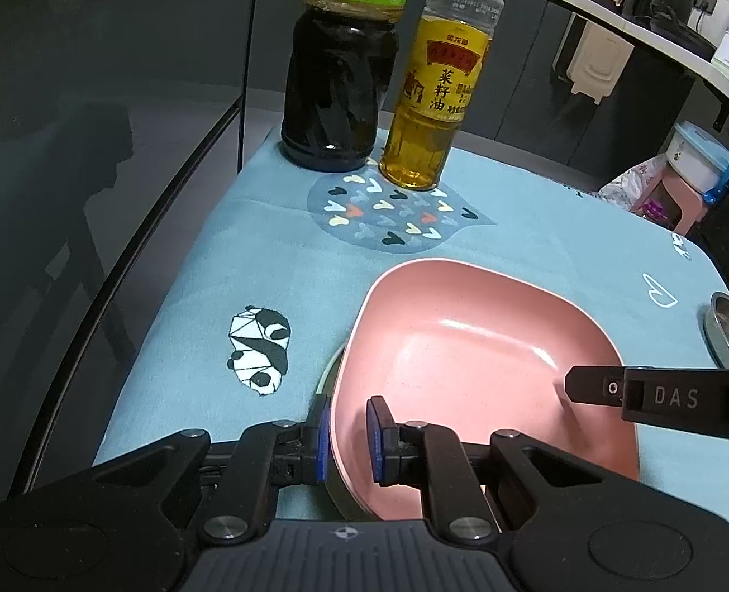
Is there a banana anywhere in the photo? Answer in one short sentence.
No, there is no banana in view.
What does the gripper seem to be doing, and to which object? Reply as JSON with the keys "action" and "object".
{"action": "gripping or about to grip the rim", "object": "pink dish"}
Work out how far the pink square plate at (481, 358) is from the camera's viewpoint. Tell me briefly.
That's 8.1 inches.
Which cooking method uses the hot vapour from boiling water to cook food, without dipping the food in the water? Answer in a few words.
Steaming
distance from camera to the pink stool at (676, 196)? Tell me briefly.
Maybe 37.9 inches.
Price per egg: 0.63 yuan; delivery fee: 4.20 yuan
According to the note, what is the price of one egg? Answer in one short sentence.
One egg costs 0.63 yuan.
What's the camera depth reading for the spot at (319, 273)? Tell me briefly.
Around 10.2 inches.
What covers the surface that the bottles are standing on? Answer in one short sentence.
It is covered by a light blue cloth with printed designs.
